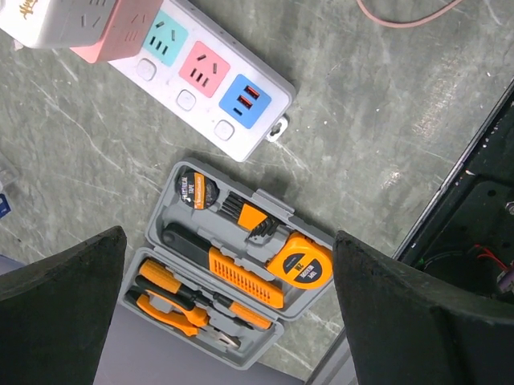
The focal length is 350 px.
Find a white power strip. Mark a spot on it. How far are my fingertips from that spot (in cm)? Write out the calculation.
Where the fingertips would meet: pixel (228, 235), depth ≈ 14.9 cm
White power strip: pixel (205, 76), depth ≈ 28.5 cm
Ahead = object depth − fingertip depth = 28.5 − 14.9 = 13.6 cm
Right of the fingertips ≈ -2.5 cm
Down from the fingertips ≈ -11.5 cm
Distance = √(ahead² + right² + down²) = √(13.6² + (-2.5)² + (-11.5)²) = 18.0 cm
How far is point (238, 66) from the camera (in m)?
0.276
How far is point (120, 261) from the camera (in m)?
0.139
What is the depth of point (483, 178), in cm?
29.5
